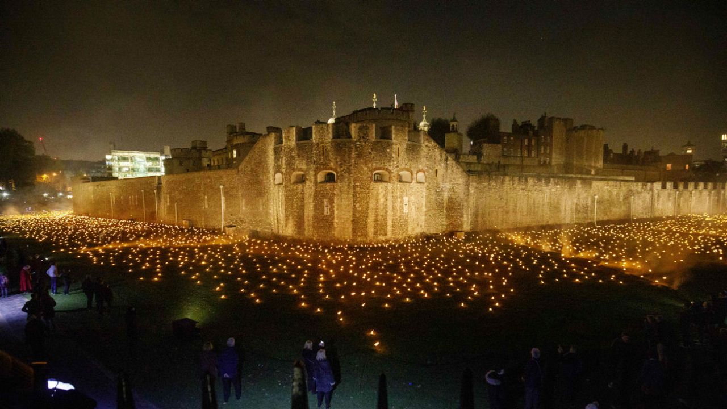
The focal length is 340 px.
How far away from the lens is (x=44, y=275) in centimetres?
1173

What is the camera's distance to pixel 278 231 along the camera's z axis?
23.8 m

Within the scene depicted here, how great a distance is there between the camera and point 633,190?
34969 mm

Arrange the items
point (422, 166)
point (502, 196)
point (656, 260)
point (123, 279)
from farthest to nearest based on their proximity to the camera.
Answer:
point (502, 196)
point (422, 166)
point (656, 260)
point (123, 279)

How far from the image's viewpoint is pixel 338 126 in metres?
21.3

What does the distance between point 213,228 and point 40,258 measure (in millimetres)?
17063

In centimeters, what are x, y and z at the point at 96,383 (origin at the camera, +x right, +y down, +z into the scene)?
(-497, 332, 640)

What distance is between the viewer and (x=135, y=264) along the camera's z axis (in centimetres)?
1658

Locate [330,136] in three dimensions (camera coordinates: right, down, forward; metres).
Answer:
(-1.98, -4.12, 20.92)

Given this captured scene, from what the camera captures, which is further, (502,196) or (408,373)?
(502,196)

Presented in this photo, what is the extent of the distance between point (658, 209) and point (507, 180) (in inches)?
919

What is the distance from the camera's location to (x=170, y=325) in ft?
30.6

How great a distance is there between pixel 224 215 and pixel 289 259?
515 inches

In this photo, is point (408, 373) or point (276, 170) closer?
point (408, 373)

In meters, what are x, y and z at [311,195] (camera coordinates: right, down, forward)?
(-3.27, -0.59, 21.69)

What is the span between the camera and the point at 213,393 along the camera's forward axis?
512 centimetres

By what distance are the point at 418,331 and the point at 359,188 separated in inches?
499

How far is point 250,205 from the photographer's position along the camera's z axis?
2603cm

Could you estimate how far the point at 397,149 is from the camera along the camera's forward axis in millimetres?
21078

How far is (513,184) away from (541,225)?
4.73m

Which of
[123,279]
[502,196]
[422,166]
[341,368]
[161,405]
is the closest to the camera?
[161,405]

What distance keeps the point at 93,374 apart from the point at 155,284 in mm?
6971

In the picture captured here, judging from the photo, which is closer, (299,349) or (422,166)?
(299,349)
